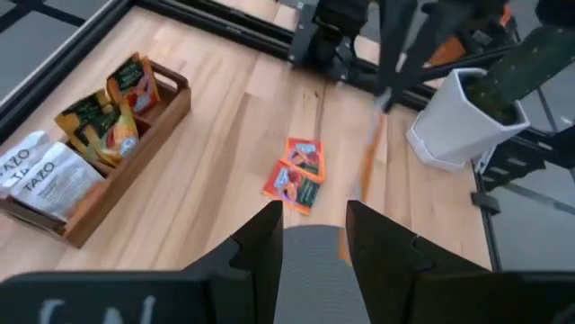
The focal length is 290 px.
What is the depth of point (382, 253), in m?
0.073
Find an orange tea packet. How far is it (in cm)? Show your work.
Location: (304, 151)
Edge pixels: (287, 160), (324, 160)
Size in the image = 324 − 287 = 37 px
Real size ≈ 6.2 cm
Depth = focal length × real size / size in the image = 290 × 6.2 / 37 = 48.6 cm
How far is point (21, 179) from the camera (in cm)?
27.4
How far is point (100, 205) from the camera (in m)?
0.325
